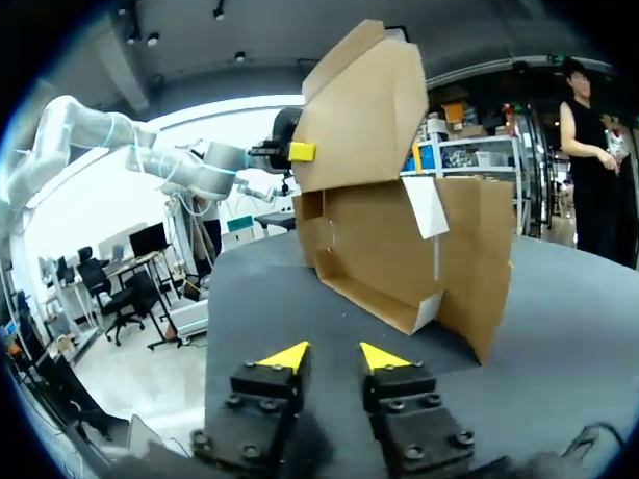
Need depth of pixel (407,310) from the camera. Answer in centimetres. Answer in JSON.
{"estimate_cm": 21.8}
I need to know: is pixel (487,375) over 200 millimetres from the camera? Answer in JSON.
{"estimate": false}
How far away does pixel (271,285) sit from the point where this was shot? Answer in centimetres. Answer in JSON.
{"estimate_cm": 36.1}
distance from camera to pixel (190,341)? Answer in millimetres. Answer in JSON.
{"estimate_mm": 1431}
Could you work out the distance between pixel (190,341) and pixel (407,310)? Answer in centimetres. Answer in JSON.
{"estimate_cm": 184.0}
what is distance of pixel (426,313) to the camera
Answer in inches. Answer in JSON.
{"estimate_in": 6.9}
